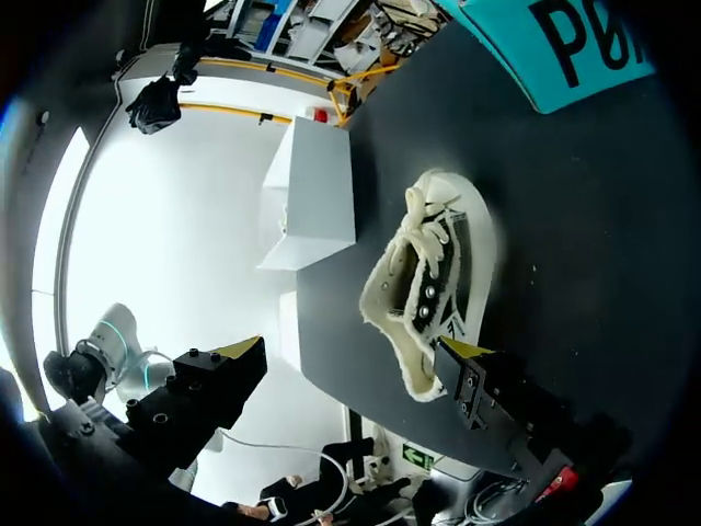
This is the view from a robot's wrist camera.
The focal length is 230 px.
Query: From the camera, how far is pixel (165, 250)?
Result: 1.21 metres.
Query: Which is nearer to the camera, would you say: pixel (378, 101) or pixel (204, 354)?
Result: Pixel (204, 354).
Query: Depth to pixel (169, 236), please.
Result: 1.23 metres.
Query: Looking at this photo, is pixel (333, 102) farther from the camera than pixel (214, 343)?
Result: Yes.
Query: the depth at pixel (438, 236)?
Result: 0.20 metres.
